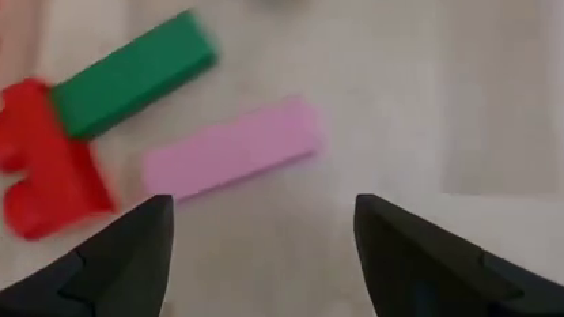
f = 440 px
<question>Does the right side of the frame lie nearer to the green block seen at x=170, y=53 than the left side does?</question>
<answer>No.</answer>
<question>Is it true that the green block seen at x=170, y=53 is anywhere but the left half of the image?</question>
<answer>No.</answer>
